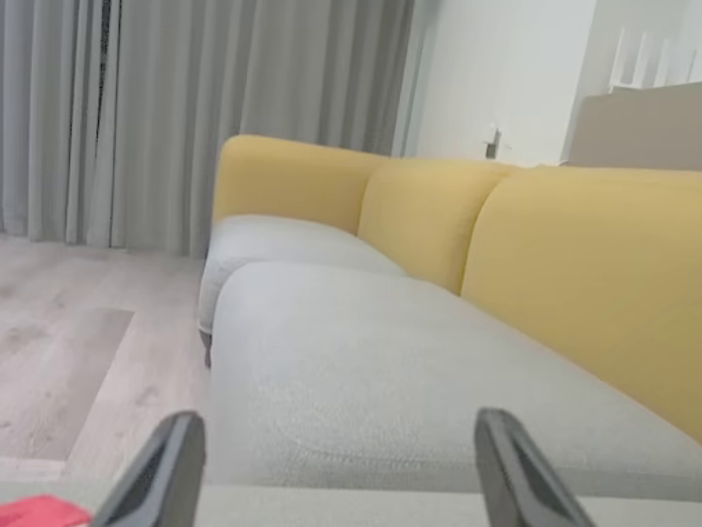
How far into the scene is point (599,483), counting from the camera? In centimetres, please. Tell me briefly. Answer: Point (599,483) is at a depth of 68.5 cm.
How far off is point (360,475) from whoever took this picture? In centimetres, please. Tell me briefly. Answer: Seen from the camera, point (360,475) lies at a depth of 63.1 cm.
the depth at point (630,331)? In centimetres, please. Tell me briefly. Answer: In camera coordinates, point (630,331) has a depth of 105.2 cm.
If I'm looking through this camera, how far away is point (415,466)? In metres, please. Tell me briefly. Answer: The distance between the lens and point (415,466) is 0.646 m.
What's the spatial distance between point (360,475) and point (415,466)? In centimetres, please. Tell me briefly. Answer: Straight-line distance, point (360,475) to point (415,466): 5.7 cm.
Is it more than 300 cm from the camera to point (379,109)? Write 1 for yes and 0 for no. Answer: 1
